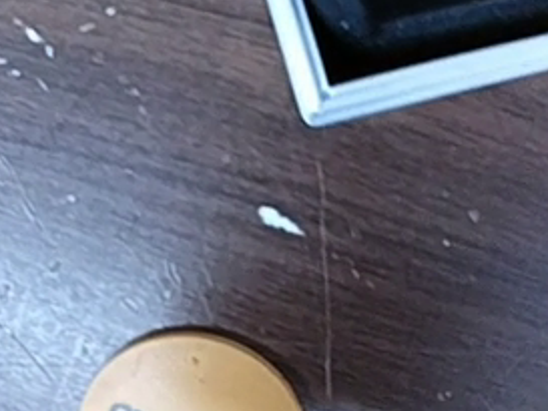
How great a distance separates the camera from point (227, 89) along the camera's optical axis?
0.421 ft

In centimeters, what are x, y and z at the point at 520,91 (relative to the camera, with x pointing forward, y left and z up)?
(12.6, -4.8, 2.2)

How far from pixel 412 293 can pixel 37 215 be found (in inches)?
3.04

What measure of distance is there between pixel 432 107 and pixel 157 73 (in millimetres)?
53

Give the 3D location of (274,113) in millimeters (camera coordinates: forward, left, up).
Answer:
(129, 0, 17)

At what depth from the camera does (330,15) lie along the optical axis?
0.301 ft

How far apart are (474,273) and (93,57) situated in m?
0.086

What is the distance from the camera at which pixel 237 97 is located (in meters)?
0.128

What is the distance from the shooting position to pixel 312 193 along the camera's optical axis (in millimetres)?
131

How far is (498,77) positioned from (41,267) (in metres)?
0.096

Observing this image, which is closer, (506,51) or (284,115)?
(506,51)

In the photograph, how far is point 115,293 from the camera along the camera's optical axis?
0.443 ft

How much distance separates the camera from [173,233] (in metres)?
0.133

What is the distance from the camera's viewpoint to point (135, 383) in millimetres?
134

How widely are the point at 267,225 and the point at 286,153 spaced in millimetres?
14

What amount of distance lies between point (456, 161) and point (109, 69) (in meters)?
0.070

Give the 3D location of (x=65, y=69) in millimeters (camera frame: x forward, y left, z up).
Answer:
(129, 41, 27)

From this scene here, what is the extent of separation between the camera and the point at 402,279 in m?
0.132

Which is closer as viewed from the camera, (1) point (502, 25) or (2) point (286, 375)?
(1) point (502, 25)

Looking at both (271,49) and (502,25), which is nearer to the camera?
(502,25)

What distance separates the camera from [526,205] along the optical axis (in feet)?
0.423
